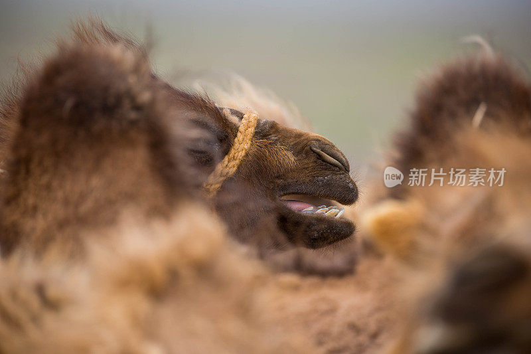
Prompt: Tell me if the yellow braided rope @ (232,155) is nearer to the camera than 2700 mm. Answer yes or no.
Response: yes

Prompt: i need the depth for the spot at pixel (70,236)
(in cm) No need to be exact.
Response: The camera is 93 cm from the spot at pixel (70,236).

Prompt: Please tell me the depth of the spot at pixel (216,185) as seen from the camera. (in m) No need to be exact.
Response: 1.24 m, roughly.

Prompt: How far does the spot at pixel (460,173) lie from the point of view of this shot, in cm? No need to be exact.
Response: It's 138 cm away.

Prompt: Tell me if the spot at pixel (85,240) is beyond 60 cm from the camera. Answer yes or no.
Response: yes

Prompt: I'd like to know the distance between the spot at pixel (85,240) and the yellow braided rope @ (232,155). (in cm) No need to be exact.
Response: ~43 cm

